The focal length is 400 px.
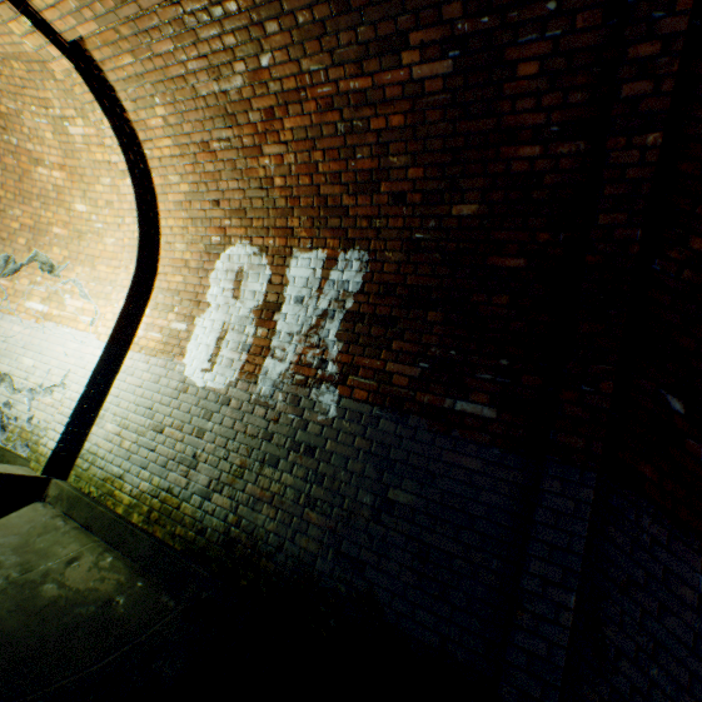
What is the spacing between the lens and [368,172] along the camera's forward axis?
3.39m

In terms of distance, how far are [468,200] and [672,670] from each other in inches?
120

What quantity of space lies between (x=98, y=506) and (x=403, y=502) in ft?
10.2

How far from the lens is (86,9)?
359 cm

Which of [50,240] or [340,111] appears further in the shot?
[50,240]

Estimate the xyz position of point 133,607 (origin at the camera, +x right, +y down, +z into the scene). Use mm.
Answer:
(-1626, 1929, 3027)

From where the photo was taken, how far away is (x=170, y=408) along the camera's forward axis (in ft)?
13.9

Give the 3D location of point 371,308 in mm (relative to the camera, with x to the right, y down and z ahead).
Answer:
(181, -364, 3477)

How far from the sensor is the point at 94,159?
5.21m

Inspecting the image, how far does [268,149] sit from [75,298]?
3.64m

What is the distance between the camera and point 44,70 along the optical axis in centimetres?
463

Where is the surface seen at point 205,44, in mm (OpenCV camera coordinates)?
(-1229, -2609, 3523)

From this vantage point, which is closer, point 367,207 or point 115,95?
point 367,207

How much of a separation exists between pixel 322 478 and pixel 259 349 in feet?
4.75

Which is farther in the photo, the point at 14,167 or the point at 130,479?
the point at 14,167

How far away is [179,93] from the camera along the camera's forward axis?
13.2 ft

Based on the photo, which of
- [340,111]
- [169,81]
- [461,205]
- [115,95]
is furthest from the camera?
[115,95]

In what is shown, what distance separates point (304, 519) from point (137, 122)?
14.9 ft

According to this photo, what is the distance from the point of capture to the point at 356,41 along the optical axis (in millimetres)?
2940

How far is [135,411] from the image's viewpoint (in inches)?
175

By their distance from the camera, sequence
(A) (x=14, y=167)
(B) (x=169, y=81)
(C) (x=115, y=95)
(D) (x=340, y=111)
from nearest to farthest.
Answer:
1. (D) (x=340, y=111)
2. (B) (x=169, y=81)
3. (C) (x=115, y=95)
4. (A) (x=14, y=167)

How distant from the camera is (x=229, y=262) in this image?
4.42 metres

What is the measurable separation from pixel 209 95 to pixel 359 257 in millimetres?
2115
